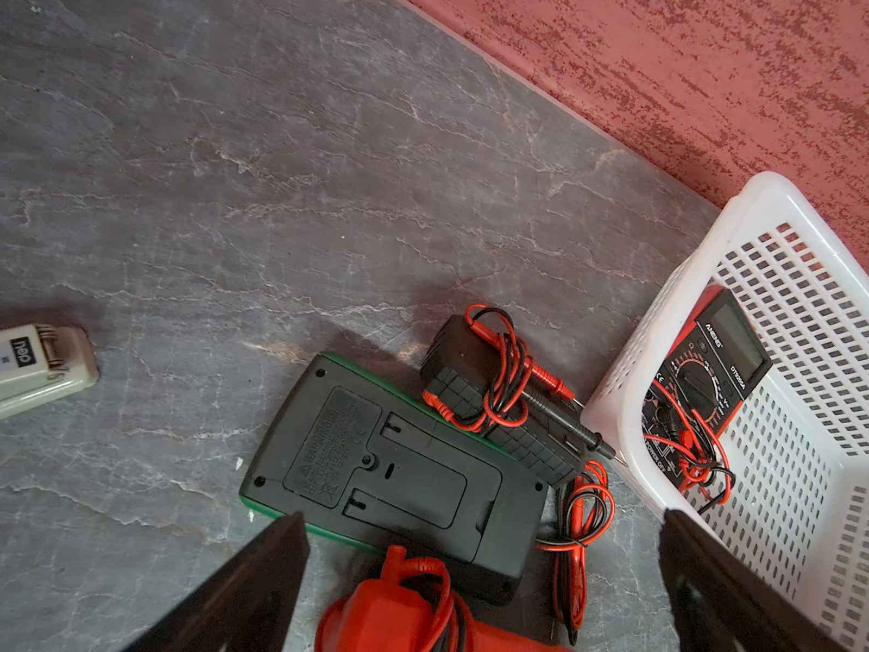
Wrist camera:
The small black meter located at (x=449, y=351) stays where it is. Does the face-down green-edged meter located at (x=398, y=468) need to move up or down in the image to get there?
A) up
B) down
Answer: A) up
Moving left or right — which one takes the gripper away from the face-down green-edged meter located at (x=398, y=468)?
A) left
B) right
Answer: B) right
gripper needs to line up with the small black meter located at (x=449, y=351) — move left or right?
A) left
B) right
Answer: A) left
